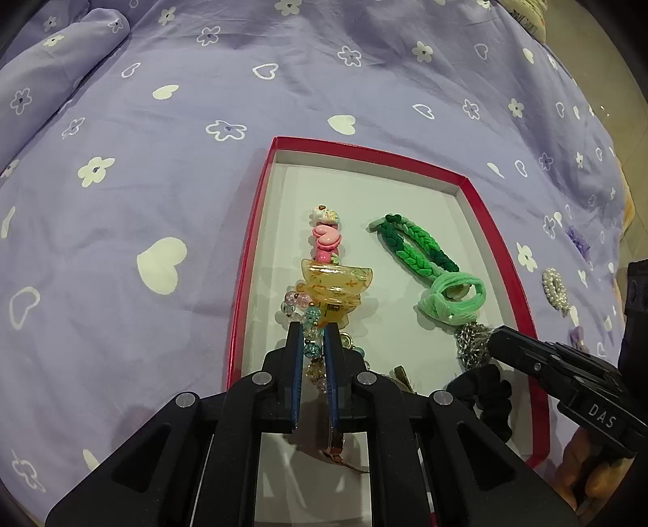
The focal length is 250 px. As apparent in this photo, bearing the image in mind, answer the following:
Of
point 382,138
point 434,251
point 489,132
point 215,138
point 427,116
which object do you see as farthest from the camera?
point 489,132

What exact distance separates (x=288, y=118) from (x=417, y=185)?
16.4cm

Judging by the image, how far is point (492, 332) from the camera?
12.6cm

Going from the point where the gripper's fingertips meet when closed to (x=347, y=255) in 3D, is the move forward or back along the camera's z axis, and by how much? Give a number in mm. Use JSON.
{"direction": "forward", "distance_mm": 47}

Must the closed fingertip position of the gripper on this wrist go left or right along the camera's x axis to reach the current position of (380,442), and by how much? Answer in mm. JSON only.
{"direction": "right", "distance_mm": 18}

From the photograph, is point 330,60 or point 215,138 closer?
point 215,138

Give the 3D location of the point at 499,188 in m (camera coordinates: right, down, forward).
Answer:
(0.270, -0.113, 0.273)

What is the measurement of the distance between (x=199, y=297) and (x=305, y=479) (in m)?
0.12

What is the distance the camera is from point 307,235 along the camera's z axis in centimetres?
18.0

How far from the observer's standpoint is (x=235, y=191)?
18.5cm

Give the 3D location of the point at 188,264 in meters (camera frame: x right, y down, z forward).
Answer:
(-0.080, -0.002, 0.148)

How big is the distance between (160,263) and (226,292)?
0.164ft

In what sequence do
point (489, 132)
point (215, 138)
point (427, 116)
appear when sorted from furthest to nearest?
point (489, 132) > point (427, 116) > point (215, 138)

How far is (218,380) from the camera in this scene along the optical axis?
12.1 centimetres

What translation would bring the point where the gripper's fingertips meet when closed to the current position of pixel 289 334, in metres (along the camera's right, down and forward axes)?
(-0.010, -0.005, -0.021)

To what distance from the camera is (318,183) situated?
21.3 cm

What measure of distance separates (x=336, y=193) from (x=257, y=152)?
0.274 ft

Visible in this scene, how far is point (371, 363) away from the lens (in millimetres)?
139

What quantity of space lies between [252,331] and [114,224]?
0.14m

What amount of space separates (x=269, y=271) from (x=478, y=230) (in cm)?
20.7

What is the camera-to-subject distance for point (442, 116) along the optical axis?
1.012 feet

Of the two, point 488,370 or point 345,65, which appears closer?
point 488,370

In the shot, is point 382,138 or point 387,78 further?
point 387,78

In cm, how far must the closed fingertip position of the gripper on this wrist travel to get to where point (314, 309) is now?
1.2

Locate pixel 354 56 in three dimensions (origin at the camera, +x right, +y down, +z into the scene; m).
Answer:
(0.068, -0.339, 0.293)

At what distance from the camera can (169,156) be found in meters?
0.19

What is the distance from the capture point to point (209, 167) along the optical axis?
7.46 inches
